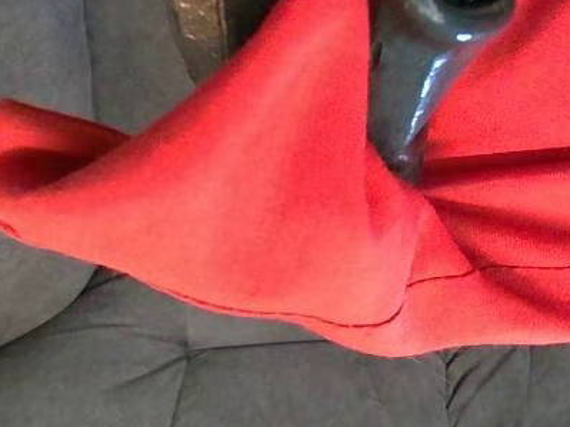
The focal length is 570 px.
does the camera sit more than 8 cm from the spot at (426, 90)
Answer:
No.
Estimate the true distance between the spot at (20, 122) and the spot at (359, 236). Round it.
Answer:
Roughly 4 cm.
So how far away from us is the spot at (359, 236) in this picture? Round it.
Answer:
Roughly 7 cm.
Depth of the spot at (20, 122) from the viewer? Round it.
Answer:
Roughly 7 cm.
